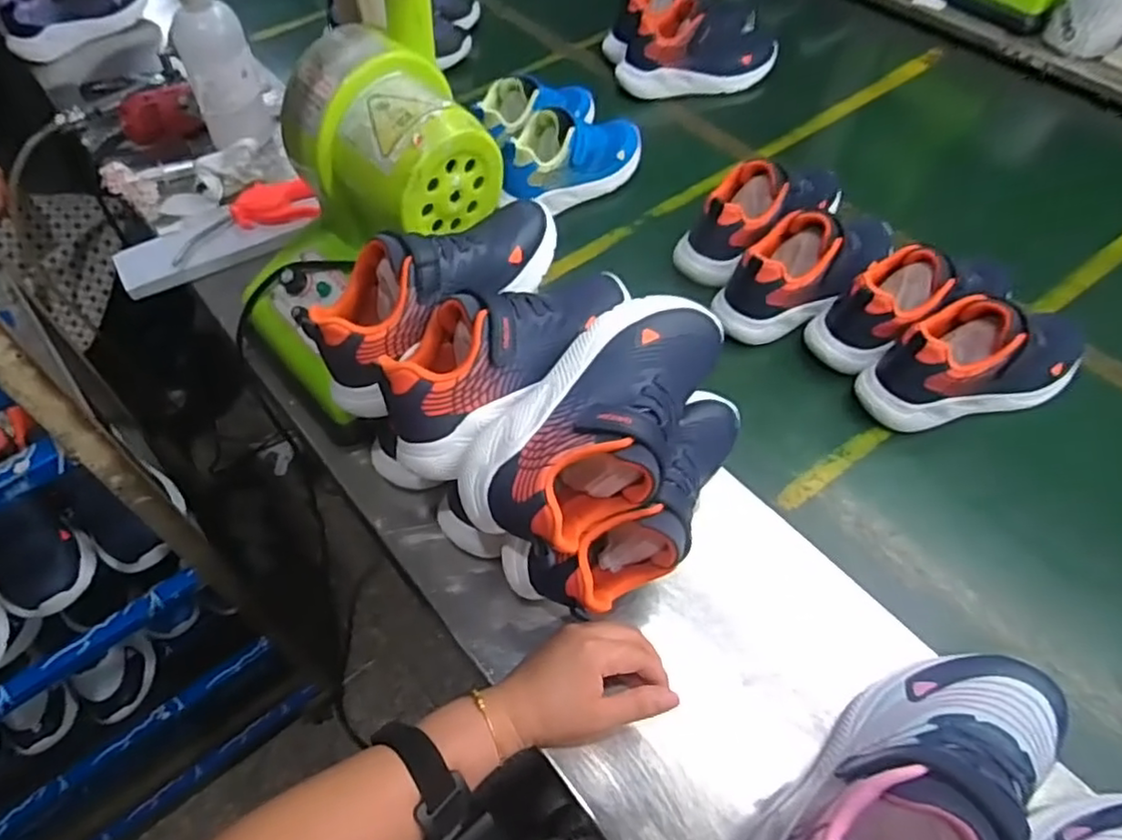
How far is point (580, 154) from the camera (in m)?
0.71
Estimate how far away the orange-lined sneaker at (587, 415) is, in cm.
42.9
